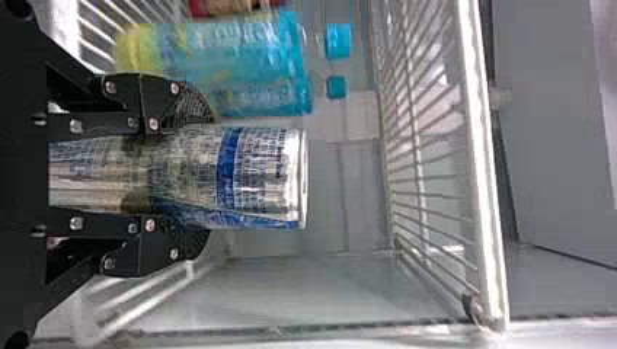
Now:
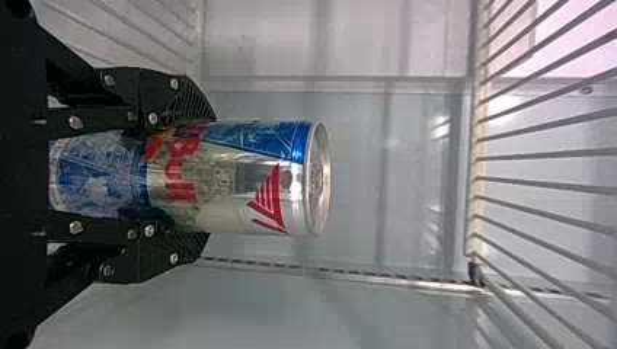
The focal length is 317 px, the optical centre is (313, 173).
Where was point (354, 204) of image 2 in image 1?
[328, 214]
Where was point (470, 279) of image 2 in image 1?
[395, 247]
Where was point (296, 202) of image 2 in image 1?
[304, 210]
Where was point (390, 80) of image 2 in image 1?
[340, 143]
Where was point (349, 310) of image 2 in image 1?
[330, 266]
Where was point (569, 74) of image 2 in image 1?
[433, 132]
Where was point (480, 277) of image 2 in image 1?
[399, 245]
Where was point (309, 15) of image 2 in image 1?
hidden
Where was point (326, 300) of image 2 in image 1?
[318, 264]
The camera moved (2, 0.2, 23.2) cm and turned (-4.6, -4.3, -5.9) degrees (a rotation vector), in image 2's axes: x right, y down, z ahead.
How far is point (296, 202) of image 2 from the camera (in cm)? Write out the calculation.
In image 1: (304, 210)
Lens distortion: small
Corrected for the turn = (304, 210) rotated by (4.6, 4.3, 5.9) degrees = (325, 185)
Disparity in x = 325 - 296 = 29 px
Pixels from centre = 325 - 313 = 12 px
Depth = (focal length * move right - pixels from centre * move ahead) / disparity = (317 * 2 - 12 * 23.2) / 29 = (634 - 278.4) / 29 = 355.6 / 29 = 12.3 cm
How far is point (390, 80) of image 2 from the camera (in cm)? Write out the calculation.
In image 1: (340, 143)
Lens distortion: small
Corrected for the turn = (340, 143) rotated by (4.6, 4.3, 5.9) degrees = (369, 121)
Disparity in y = 121 - 80 = 41 px
Pixels from centre = 121 - 173 = -52 px
Depth = (focal length * move down - pixels from centre * move ahead) / disparity = (317 * 0.2 - (-52) * 23.2) / 41 = (63.4 - (-1206.4)) / 41 = 1269.8 / 41 = 31.0 cm
